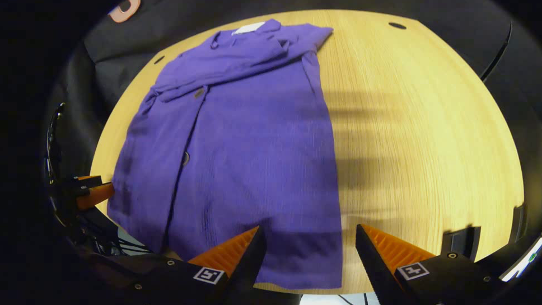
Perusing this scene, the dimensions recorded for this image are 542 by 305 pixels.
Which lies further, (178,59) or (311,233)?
(178,59)

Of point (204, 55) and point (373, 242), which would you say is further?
point (204, 55)

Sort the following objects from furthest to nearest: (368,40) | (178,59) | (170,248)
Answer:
(178,59), (368,40), (170,248)

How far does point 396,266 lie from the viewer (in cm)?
6.2

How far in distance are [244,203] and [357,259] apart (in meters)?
0.13

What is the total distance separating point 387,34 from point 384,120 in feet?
1.03

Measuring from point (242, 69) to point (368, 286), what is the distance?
14.48 inches

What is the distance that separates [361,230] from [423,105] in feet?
0.68

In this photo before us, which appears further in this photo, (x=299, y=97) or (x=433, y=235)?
(x=299, y=97)

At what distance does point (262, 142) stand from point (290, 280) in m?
0.17

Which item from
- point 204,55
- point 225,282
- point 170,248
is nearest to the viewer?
point 225,282

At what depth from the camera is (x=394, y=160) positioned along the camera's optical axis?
0.520 ft

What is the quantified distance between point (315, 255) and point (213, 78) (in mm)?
316

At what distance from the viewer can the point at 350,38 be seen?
0.896ft

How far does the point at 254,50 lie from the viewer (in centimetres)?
26.8

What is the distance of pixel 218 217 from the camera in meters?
0.18

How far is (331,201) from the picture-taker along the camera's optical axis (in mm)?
160

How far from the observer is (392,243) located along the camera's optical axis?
0.09 meters

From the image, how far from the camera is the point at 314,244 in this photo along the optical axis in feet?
0.48

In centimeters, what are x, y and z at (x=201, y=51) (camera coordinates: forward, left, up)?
(38.3, 20.3, 30.3)

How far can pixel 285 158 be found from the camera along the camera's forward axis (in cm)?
19.0

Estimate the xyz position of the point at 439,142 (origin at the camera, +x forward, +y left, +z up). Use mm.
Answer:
(148, -204, 16)

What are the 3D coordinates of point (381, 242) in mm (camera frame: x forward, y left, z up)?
(94, -74, -74)
